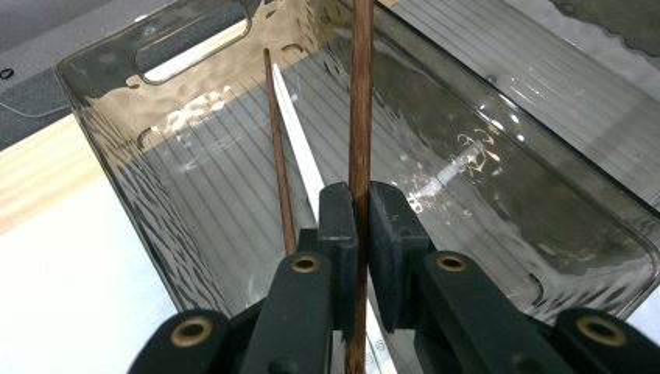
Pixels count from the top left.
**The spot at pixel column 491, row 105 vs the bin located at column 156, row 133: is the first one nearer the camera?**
Yes

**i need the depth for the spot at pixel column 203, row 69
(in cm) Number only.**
24.8

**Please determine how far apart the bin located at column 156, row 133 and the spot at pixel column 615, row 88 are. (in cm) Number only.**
33.9

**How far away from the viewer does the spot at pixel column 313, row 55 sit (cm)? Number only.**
27.4

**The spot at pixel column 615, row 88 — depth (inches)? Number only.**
9.6

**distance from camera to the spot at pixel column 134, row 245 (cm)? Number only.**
21.5

